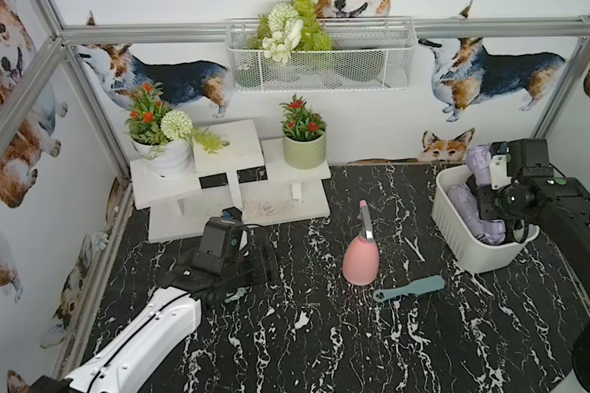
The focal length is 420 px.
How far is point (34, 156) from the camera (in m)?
0.861
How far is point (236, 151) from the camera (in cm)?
94.6
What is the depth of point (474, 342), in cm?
90.4
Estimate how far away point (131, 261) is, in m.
1.042
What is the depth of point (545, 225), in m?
0.615
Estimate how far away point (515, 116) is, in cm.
115.7
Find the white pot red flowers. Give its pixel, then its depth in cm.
(164, 138), 89.8 cm
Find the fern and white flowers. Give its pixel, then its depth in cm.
(288, 29), 80.5 cm
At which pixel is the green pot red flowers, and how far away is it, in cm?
(304, 131), 92.6 cm
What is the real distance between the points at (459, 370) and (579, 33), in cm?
79.5
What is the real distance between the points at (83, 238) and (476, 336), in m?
0.958
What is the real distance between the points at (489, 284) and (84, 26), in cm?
109.1
